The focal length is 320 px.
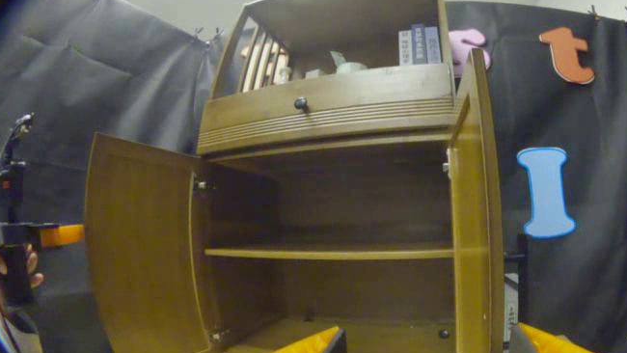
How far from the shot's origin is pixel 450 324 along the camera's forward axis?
705 millimetres

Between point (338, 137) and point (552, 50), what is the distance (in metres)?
0.902

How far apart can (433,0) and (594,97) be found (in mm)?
660

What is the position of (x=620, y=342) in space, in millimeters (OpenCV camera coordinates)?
(929, 624, 473)

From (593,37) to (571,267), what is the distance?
1025 millimetres

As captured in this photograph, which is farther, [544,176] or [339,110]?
[544,176]

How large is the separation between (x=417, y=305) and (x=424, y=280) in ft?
0.297

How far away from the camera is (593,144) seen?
0.663 meters

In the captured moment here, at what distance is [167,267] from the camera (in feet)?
1.860

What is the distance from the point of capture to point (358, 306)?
84.7cm

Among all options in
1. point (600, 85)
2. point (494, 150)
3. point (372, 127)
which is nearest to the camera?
point (494, 150)

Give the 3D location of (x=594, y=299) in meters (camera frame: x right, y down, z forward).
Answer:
(0.809, 0.424, 0.564)

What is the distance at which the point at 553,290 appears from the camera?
2.084ft

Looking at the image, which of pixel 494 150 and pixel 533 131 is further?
pixel 533 131

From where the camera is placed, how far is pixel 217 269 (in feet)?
2.293

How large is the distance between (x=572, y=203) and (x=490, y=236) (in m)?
0.780

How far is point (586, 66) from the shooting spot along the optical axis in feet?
2.352

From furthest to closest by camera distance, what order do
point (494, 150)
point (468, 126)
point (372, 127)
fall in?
1. point (372, 127)
2. point (468, 126)
3. point (494, 150)

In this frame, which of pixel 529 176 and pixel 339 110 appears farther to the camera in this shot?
pixel 529 176

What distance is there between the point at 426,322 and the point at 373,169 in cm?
53.6

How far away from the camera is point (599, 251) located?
591 mm

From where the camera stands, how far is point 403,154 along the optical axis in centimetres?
64.9

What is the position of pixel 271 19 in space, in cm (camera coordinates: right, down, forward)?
(-18.9, -58.2, 91.6)
